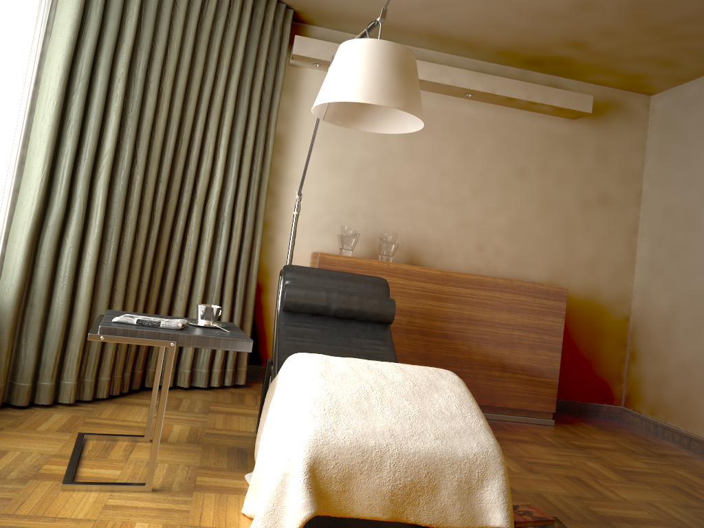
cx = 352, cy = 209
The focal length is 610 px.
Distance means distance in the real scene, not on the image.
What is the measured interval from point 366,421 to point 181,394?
6.49ft

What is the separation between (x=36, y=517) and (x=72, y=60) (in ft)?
6.52

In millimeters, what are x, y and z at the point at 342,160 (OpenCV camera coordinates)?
(-70, -341, 4248)

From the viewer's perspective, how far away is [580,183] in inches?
180

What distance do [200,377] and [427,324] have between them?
4.64 ft

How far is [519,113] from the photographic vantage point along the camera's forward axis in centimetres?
452

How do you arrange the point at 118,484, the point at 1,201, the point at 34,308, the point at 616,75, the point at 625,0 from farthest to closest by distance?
the point at 616,75, the point at 625,0, the point at 34,308, the point at 1,201, the point at 118,484

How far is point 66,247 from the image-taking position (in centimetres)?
283

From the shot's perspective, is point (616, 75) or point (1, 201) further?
point (616, 75)

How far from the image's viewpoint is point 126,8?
119 inches

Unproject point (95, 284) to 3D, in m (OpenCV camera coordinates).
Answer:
(-1.26, 0.37, 2.97)

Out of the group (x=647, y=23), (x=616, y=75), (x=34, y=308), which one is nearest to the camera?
(x=34, y=308)

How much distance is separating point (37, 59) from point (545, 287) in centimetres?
319

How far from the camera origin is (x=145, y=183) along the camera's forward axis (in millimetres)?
3191

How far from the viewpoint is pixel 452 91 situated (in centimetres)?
433

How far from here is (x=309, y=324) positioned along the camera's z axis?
2.94 metres

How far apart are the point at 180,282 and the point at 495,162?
2384 millimetres

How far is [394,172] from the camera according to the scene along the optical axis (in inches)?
170

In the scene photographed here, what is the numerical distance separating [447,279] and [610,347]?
1.58m

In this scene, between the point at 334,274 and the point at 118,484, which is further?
the point at 334,274

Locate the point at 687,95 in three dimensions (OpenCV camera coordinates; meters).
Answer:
(2.40, -0.81, 4.33)

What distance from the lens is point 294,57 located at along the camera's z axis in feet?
13.3
